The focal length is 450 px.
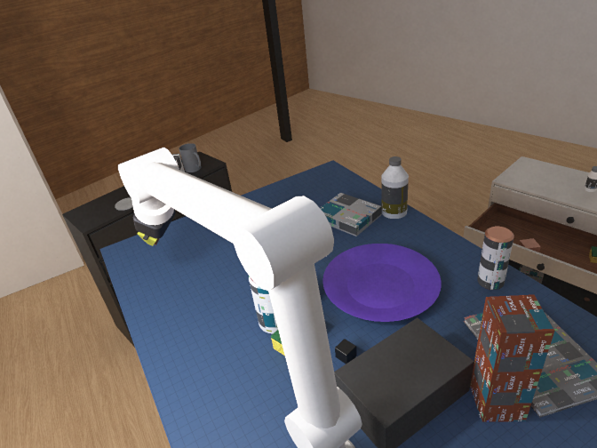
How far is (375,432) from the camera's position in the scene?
690 mm

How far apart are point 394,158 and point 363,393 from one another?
641mm

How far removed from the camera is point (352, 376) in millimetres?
728

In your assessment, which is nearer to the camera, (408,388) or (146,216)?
(408,388)

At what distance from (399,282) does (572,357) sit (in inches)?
13.57

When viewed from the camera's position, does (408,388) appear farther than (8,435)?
No

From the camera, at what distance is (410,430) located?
2.318 ft

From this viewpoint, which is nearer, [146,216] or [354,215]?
[146,216]

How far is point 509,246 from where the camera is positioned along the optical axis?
896 millimetres

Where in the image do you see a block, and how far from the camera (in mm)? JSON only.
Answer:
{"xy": [346, 351], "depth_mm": 832}

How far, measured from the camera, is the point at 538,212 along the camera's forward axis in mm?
1927

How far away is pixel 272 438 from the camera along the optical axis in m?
0.74

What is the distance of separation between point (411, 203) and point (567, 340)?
2009 millimetres

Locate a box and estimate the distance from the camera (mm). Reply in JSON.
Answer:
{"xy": [509, 356], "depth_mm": 635}

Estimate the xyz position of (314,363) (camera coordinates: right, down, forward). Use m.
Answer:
(0.018, 0.160, 0.515)

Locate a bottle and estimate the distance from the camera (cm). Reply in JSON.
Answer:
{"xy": [394, 189], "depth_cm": 116.2}

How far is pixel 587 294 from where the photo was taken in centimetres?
202.5

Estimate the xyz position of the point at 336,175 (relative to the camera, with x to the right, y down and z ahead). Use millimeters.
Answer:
(121, -157, 1445)

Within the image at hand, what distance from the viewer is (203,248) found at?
3.913 ft

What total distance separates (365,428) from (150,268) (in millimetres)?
683
